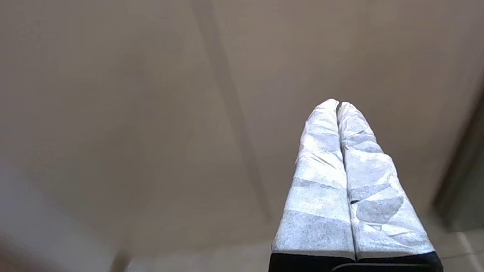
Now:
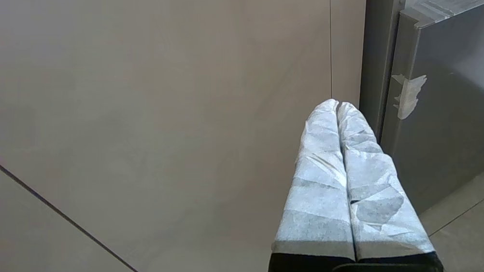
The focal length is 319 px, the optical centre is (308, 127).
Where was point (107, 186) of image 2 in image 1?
[265, 93]
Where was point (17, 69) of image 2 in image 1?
out of view
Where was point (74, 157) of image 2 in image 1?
[255, 62]
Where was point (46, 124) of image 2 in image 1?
[250, 30]
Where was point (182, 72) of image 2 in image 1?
[350, 11]
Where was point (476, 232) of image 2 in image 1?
out of view
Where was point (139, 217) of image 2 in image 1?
[274, 128]
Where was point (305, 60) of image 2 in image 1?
[449, 25]
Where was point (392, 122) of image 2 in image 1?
out of view
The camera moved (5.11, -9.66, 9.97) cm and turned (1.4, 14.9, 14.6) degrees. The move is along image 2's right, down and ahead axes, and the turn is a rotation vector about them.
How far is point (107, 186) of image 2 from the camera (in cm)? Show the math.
Match in image 1: (265, 93)
Lens distortion: small
With the camera's turn undone = (265, 93) rotated by (-1.4, -14.9, -14.6) degrees = (169, 122)
Disparity in y = 122 - 186 = -64 px
Pixels from centre = 122 - 127 = -5 px
Depth = (focal length × move down - pixels from centre × move ahead) / disparity = (319 × (-9.66) - (-5) × 9.97) / (-64) = (-3081.54 - (-49.85)) / (-64) = -3031.69 / (-64) = 47.4 cm
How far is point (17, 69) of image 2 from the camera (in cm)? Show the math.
Match in image 1: out of view, so can't triangulate
Depth ≈ 32.4 cm
